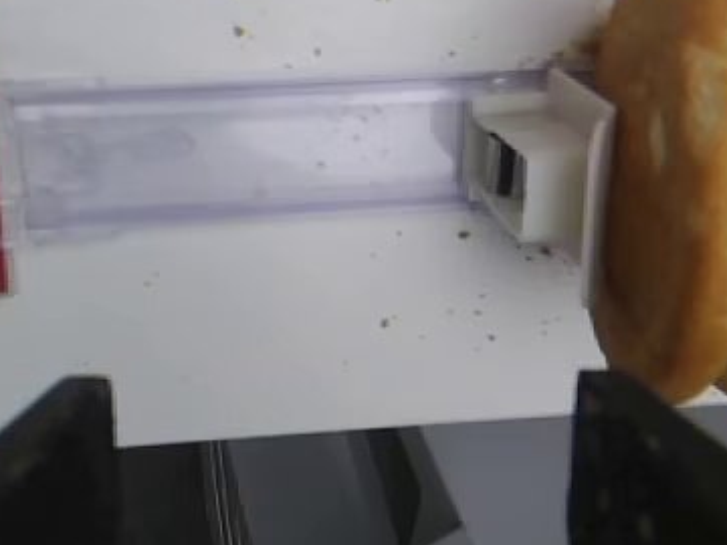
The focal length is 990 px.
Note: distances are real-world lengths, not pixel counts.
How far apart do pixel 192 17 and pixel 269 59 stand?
0.066 ft

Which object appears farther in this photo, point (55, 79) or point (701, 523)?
point (55, 79)

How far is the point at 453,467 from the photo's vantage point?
22.05 inches

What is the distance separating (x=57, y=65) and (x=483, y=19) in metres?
0.10

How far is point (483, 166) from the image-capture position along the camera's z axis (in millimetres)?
234

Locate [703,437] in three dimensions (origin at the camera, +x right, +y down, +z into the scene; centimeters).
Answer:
(3.4, 1.6, 10.1)

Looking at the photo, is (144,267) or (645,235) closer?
(645,235)

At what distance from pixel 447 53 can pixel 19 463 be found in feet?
0.54

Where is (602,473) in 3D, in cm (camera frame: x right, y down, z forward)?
(2.6, 2.2, 10.9)

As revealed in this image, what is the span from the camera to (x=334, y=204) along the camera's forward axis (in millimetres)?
246

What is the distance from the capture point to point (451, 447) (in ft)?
1.88

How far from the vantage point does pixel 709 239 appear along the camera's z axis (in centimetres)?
16.1

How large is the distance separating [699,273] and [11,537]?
0.12 metres

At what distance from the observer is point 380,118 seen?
23.8cm

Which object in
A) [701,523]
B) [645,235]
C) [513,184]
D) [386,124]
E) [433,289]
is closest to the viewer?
[701,523]

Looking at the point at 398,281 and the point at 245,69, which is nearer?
the point at 245,69

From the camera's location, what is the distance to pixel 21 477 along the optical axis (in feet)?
0.30

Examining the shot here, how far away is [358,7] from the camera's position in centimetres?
22.6

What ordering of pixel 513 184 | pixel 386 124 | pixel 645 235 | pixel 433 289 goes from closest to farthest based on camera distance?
pixel 645 235 → pixel 513 184 → pixel 386 124 → pixel 433 289

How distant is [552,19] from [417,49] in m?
0.03

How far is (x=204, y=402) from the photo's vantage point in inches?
10.39

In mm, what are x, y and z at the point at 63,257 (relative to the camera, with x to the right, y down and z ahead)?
(-73, -4, 240)

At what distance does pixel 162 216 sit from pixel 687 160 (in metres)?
0.13
